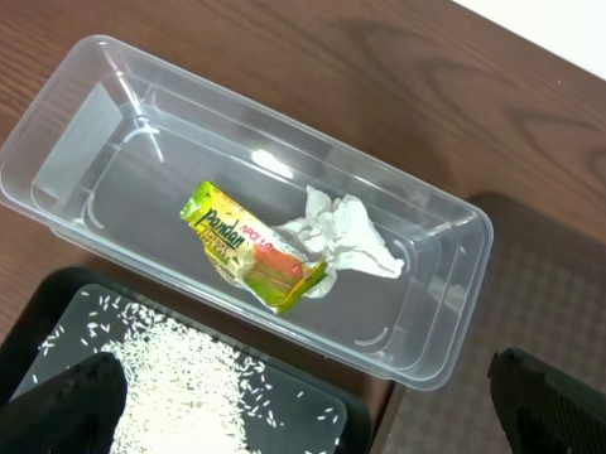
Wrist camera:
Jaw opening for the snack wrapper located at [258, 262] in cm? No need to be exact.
6 cm
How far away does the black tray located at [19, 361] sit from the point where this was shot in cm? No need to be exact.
31 cm
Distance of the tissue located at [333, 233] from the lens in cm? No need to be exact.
34 cm
